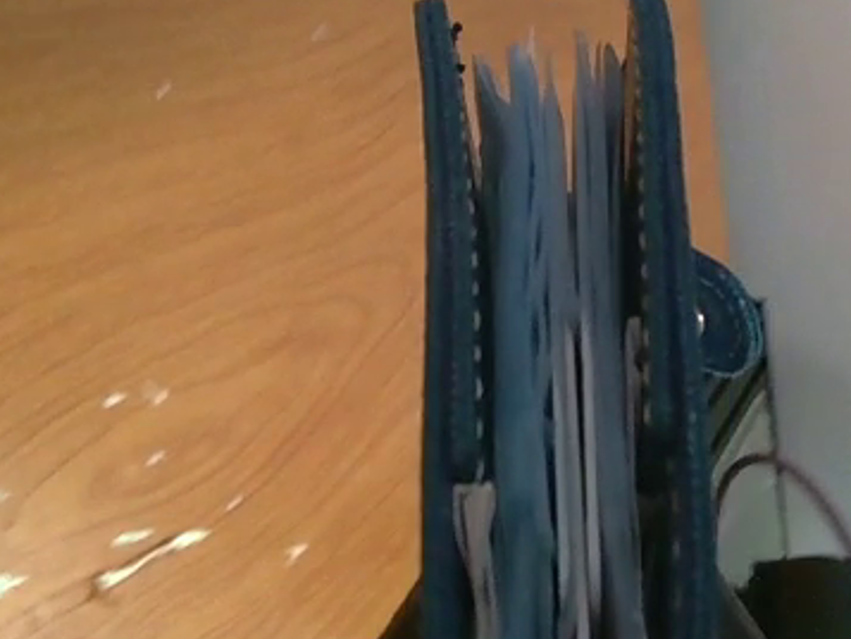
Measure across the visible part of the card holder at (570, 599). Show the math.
Actual size ≈ 2.2 cm
Opposite edges: (424, 383), (703, 380)
Size in pixels = √((703 - 424)² + (383 - 380)²) = 279 px
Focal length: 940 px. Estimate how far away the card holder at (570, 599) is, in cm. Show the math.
Distance from the camera = focal length × actual size / size in pixels = 940 × 2.2 / 279 = 7.4 cm
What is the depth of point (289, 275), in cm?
28.2
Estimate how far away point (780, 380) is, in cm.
73.2
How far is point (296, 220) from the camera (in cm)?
28.4
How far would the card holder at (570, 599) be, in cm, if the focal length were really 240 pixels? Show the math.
Distance from the camera = focal length × actual size / size in pixels = 240 × 2.2 / 279 = 1.9 cm
